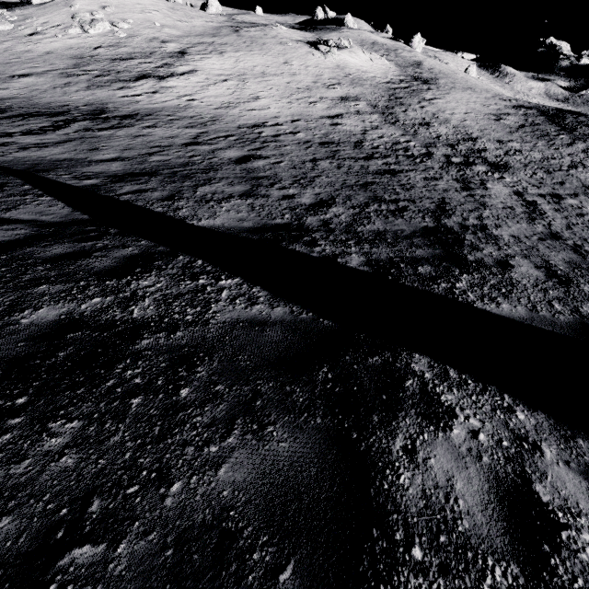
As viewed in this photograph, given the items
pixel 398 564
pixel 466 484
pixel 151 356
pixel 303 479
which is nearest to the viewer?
pixel 398 564

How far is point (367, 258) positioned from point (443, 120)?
2451cm

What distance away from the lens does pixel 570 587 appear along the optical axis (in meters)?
1.57

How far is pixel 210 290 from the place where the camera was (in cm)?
409

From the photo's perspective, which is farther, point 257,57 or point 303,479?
point 257,57

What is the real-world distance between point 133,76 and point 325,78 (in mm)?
17140

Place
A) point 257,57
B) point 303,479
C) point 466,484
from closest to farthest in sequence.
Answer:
point 303,479 < point 466,484 < point 257,57

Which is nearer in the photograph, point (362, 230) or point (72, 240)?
point (72, 240)

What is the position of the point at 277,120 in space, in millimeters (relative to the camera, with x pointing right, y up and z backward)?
(-1059, 10844, -18312)

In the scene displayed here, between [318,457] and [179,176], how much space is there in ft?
32.4

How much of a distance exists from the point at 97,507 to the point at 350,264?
481cm

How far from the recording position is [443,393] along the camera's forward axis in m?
2.82

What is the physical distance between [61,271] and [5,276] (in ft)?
1.92

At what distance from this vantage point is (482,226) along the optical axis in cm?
853

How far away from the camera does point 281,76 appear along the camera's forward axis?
26.4 metres

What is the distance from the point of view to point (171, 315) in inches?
138

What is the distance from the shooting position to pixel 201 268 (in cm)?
458

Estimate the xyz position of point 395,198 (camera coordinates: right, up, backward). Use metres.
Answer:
(3.37, 3.22, -9.86)

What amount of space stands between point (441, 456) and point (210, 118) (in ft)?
64.7

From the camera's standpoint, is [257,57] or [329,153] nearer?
[329,153]

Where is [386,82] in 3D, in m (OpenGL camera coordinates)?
(10.04, 23.25, -32.28)

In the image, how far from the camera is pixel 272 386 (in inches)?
102

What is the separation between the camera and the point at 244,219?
7.15 metres
